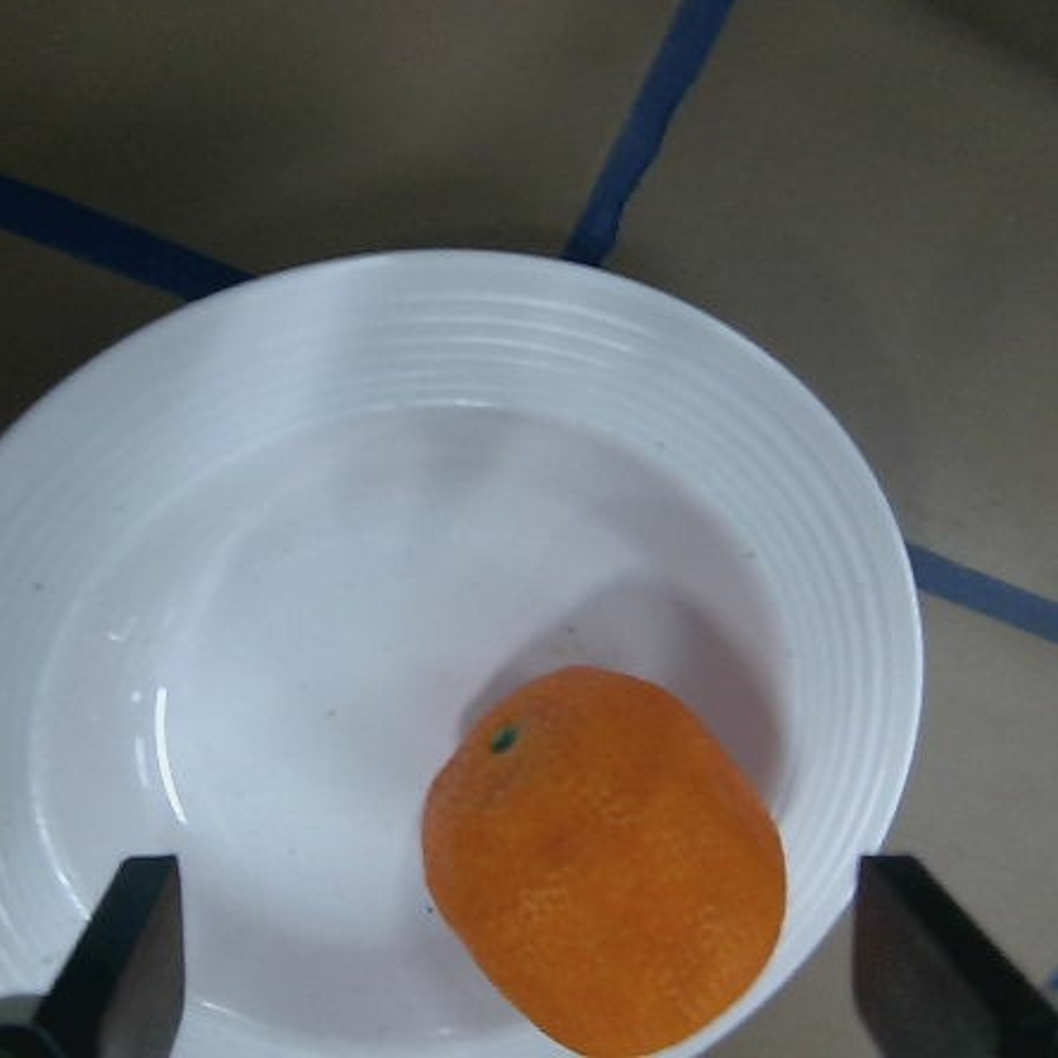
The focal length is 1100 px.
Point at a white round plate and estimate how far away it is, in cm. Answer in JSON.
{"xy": [208, 619], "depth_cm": 23.3}
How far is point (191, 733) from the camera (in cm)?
24.4
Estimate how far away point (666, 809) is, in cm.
20.8
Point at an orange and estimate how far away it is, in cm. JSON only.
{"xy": [602, 854], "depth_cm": 20.6}
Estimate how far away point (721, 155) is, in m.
0.230
